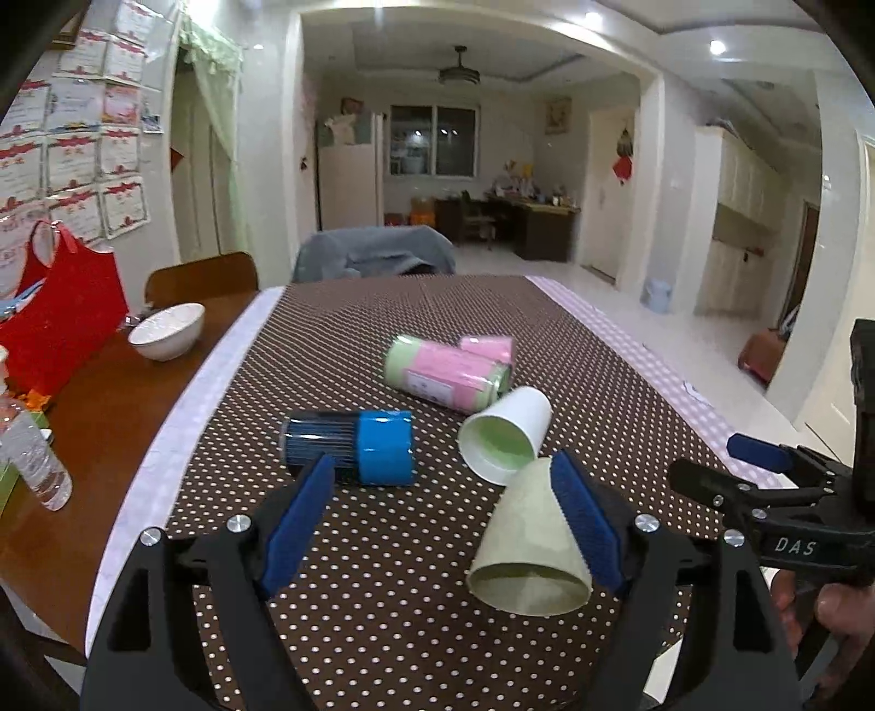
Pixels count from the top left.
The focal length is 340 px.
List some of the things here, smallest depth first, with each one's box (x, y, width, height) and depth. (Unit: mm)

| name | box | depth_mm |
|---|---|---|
| white paper cup | [466, 458, 126, 159] | 158 |
| blue and black cup | [279, 411, 135, 75] | 256 |
| white paper cup | [457, 386, 95, 100] | 307 |
| pink cup | [459, 335, 56, 33] | 389 |
| white bowl | [128, 302, 77, 60] | 496 |
| wooden chair | [144, 252, 115, 57] | 832 |
| gray cloth | [293, 226, 163, 57] | 984 |
| white trash bin | [644, 279, 28, 34] | 2648 |
| white refrigerator | [317, 113, 67, 117] | 3277 |
| wooden chair | [460, 190, 35, 60] | 4295 |

